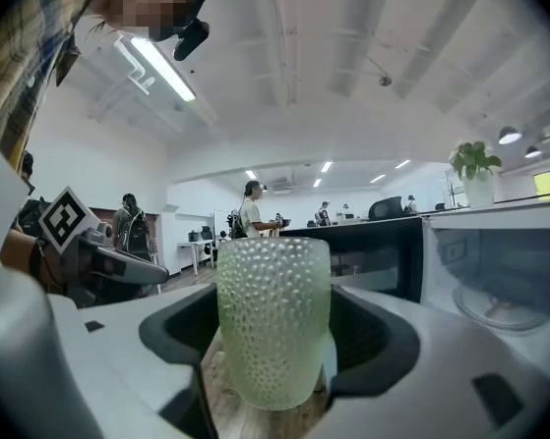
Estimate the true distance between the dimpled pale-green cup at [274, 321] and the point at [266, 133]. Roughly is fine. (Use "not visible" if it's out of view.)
~3.1 m
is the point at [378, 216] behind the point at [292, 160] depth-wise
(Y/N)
N
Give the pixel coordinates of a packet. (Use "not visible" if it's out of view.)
not visible
